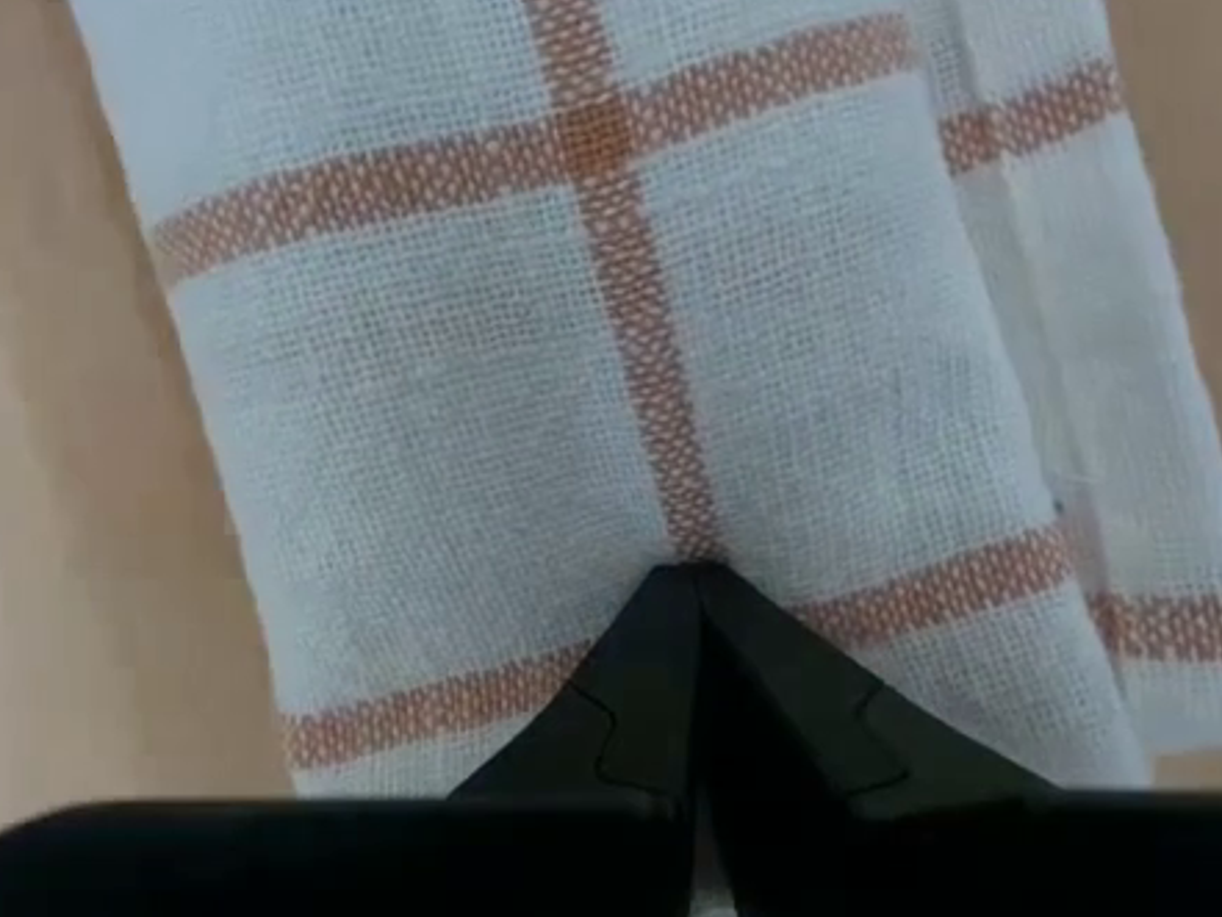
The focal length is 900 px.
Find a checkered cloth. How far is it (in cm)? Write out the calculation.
Pixel: (658, 245)
Opposite edges: (195, 377), (1193, 362)
Span in the image = √((1193 - 195)² + (377 - 362)²) = 998 px
Actual span ≈ 11.5 cm
Depth = focal length · actual span / span in the image = 900 · 11.5 / 998 = 10.4 cm
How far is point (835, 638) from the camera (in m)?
0.10
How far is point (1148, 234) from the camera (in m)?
0.10
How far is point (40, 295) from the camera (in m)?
0.12
